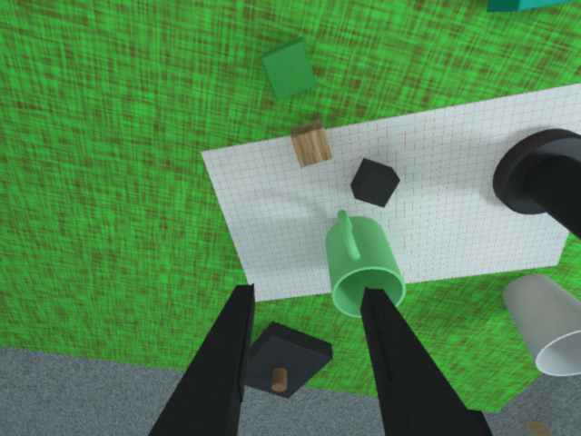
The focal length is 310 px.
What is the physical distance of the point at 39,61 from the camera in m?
0.279

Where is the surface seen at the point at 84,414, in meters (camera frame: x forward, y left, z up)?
(1.887, 1.255, -1.199)

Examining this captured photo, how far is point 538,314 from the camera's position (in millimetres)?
362

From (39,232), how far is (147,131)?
0.211 metres

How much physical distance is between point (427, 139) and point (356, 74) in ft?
0.323

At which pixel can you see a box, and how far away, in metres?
(287, 356), 0.472 metres

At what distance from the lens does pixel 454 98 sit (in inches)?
11.47

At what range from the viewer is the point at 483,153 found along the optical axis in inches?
12.56

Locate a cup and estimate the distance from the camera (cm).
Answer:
[546, 322], 35.0 cm

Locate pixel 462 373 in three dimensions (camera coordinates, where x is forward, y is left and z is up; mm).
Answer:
(538, -299, -271)

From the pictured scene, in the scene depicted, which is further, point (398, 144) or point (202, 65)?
point (398, 144)

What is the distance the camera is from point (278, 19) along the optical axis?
259 millimetres

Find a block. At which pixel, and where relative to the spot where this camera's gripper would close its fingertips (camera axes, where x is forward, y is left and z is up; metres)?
[310,143], offset (0.148, -0.011, 0.103)

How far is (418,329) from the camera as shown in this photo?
0.475 meters

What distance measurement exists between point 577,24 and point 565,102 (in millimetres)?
65

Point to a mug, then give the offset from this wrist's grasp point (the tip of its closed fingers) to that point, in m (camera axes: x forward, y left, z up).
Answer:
(364,259), offset (0.164, -0.064, -0.006)

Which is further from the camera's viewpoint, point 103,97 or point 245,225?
point 245,225

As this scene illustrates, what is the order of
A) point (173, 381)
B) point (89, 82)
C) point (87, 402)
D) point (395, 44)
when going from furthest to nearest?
point (87, 402), point (173, 381), point (89, 82), point (395, 44)

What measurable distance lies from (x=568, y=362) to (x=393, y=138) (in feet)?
1.158

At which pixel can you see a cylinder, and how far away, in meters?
(279, 380), 0.472 meters

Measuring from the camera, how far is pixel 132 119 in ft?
1.006

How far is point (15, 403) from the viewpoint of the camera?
1.826m
